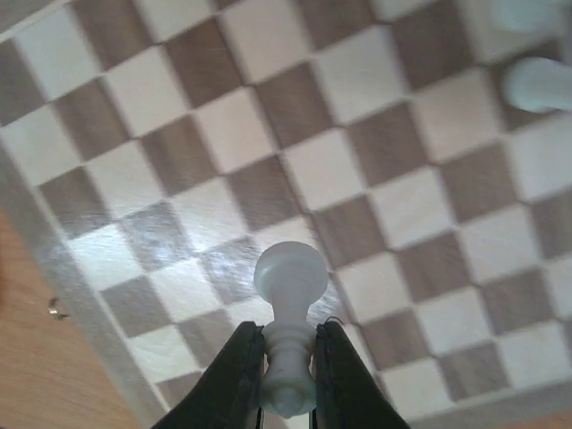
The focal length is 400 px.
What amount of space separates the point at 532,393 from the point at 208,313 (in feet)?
0.551

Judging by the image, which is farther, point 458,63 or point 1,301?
point 1,301

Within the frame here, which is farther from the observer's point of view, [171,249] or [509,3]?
[171,249]

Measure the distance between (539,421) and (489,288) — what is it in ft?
0.379

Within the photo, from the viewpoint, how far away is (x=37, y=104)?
0.180 m

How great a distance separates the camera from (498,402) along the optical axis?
0.673 ft

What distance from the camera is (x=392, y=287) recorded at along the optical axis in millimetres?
190

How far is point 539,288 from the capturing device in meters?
0.183

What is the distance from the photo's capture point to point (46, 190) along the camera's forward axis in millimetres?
194

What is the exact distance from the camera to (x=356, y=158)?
172 mm

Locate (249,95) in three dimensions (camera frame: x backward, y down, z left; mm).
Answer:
(-168, -50, 16)

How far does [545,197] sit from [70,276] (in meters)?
0.231

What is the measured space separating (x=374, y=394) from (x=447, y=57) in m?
0.139

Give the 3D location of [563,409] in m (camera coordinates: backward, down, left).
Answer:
(-0.202, 0.098, -0.139)

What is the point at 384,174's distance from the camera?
173 mm

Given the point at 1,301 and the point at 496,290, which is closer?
the point at 496,290

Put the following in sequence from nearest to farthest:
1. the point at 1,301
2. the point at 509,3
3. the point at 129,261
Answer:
1. the point at 509,3
2. the point at 129,261
3. the point at 1,301

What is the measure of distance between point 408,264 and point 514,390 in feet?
0.292

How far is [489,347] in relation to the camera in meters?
0.195

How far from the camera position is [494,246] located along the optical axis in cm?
17.8

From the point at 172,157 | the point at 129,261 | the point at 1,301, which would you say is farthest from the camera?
the point at 1,301

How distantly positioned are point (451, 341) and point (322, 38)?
0.153 metres

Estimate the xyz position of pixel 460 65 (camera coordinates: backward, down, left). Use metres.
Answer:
(-0.156, -0.059, -0.069)
